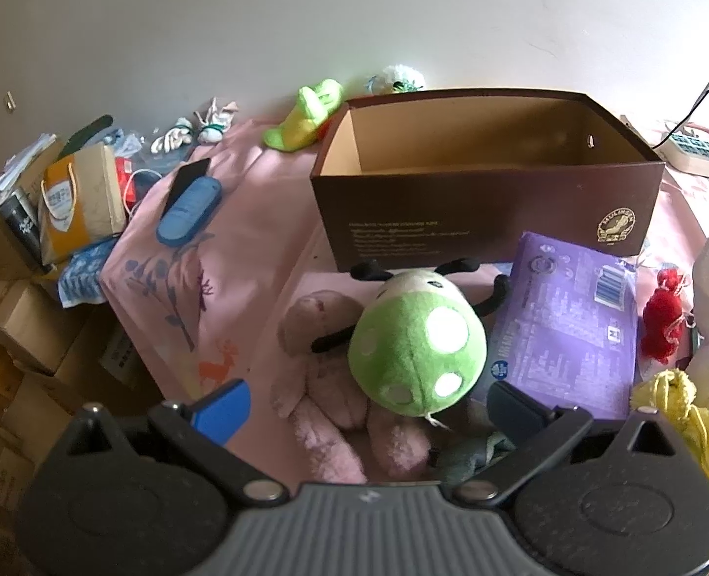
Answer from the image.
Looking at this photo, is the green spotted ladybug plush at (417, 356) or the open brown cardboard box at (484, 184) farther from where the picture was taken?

open brown cardboard box

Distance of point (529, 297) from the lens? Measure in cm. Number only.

21.3

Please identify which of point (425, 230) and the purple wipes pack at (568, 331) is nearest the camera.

purple wipes pack at (568, 331)

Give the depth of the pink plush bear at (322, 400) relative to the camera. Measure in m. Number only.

0.226

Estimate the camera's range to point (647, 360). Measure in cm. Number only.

21.8

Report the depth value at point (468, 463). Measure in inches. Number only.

6.9

